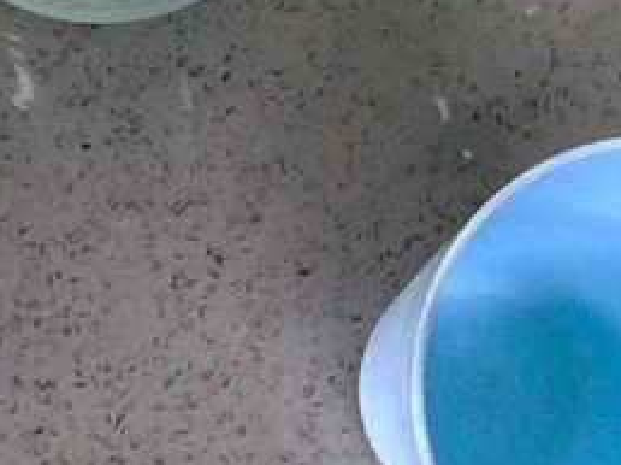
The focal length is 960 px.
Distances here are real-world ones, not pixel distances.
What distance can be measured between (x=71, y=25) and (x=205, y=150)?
0.043 meters

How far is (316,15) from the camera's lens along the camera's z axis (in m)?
0.234

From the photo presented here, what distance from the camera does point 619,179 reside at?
16.2 cm

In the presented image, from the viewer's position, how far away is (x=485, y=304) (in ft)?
0.738

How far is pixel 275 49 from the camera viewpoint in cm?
23.1

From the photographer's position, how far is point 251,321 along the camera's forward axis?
0.216 meters

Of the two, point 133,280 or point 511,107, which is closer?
point 133,280

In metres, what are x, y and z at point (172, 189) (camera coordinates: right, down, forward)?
(-0.032, -0.010, 0.219)

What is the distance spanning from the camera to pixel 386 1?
239mm

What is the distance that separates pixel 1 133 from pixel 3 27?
0.084 feet

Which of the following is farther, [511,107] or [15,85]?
[511,107]

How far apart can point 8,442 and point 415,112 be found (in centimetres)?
12.1

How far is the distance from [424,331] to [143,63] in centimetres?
11.6

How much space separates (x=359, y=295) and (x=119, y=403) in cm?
6.0

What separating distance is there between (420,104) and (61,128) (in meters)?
0.084

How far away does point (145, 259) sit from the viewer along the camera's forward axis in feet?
0.705

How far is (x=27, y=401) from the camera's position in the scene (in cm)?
20.3

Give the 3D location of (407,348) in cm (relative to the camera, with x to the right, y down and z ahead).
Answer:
(1.4, 1.7, 14.3)

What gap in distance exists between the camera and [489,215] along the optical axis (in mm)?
149

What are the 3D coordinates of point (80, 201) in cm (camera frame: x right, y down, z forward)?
(-5.2, -0.7, 21.5)
